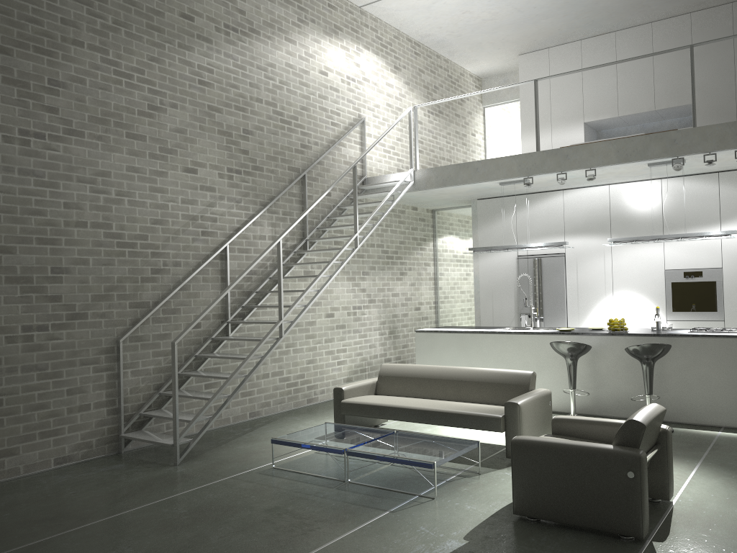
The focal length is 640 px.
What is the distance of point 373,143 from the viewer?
861 cm

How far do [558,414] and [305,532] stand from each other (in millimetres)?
4455

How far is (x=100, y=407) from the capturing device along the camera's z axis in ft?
20.4

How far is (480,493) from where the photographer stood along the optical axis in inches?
189

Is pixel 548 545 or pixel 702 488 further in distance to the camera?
pixel 702 488

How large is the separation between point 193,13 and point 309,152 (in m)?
2.36

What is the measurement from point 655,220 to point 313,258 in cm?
479

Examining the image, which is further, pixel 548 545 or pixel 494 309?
pixel 494 309

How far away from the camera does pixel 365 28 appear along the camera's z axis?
1014 cm

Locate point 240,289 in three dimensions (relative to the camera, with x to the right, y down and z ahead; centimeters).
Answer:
(-156, 15, 775)

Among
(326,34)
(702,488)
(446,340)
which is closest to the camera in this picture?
(702,488)

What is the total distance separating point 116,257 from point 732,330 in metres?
6.55

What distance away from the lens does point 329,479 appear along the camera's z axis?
527 cm

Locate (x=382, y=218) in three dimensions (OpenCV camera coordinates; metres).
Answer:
(0.19, -0.79, 8.68)

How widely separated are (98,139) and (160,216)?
1.00 meters

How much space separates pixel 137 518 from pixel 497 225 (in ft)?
23.9

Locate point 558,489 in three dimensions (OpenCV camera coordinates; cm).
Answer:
(121, 136, 406)

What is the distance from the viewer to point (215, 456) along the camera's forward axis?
240 inches

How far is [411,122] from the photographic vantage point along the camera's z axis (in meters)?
9.40

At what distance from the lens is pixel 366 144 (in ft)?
33.0

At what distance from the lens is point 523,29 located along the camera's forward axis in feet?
36.4

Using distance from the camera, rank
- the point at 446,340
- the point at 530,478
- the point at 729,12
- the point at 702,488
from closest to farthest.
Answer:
the point at 530,478 → the point at 702,488 → the point at 446,340 → the point at 729,12

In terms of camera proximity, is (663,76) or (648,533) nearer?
(648,533)
